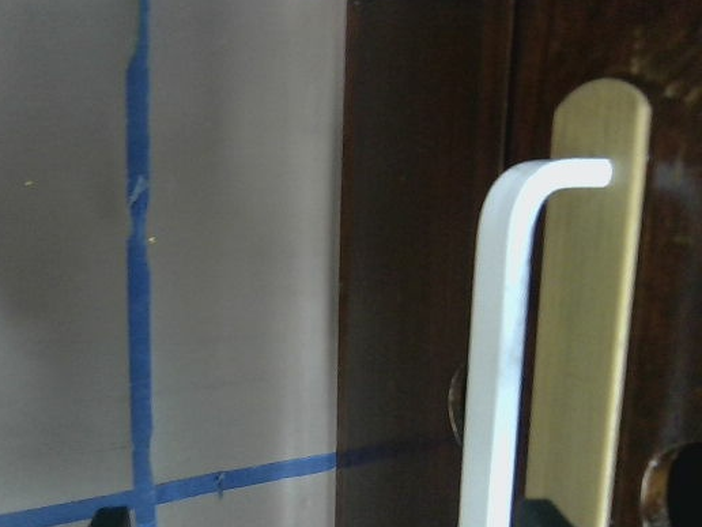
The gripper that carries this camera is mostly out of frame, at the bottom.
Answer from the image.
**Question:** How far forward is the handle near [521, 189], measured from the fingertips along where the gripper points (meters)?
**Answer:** Roughly 0.007 m ahead of the tips.

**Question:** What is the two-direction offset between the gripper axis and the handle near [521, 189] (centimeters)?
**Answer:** It's 5.0 cm to the right and 8.3 cm up in the gripper's frame.

